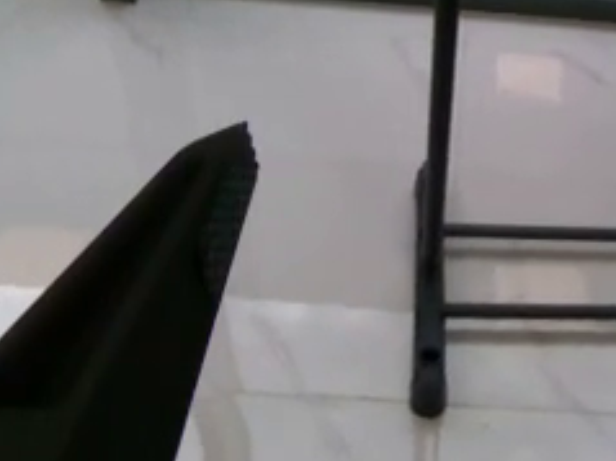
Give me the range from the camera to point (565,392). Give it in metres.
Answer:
0.944
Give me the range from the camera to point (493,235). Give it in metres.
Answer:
1.120
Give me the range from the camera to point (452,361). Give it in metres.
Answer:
0.986
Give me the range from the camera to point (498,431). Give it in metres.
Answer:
0.913
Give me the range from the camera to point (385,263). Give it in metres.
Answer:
1.111
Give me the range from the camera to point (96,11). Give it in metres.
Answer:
1.599
